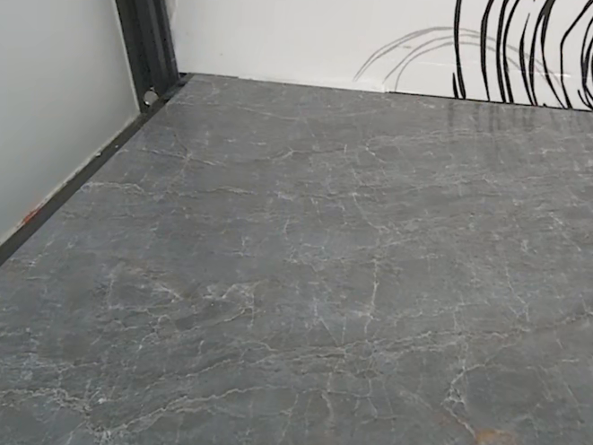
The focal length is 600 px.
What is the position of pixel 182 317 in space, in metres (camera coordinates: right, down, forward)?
(-0.052, 0.042, 0.319)

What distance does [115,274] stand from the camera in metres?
0.349

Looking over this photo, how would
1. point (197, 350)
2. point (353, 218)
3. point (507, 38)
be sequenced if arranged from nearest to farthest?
1. point (197, 350)
2. point (353, 218)
3. point (507, 38)

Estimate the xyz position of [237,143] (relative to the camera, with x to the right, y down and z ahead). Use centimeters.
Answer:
(-3.9, -5.5, 44.5)

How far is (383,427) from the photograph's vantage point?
0.259 m

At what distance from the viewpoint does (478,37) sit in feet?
1.599

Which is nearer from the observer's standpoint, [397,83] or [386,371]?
[386,371]

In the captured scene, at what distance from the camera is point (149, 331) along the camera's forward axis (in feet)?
1.032

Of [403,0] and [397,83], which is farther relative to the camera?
[397,83]

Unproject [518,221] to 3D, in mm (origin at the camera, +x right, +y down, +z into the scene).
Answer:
(135, -1, 348)

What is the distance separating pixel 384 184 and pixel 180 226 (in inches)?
5.00

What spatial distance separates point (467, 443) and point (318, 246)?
0.137 m

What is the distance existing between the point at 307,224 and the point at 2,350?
0.158 m

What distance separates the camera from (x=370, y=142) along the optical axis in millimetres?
431

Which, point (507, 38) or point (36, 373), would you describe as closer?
point (36, 373)

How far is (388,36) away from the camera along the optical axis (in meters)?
0.513

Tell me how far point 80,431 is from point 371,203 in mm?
189

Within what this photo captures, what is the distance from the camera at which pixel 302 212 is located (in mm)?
374

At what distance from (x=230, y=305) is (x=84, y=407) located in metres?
0.074

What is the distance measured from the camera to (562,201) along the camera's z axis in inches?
14.09

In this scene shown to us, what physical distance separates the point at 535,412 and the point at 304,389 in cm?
10.0

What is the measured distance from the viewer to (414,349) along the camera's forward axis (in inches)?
11.26

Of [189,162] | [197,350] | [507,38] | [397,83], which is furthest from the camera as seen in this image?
[397,83]
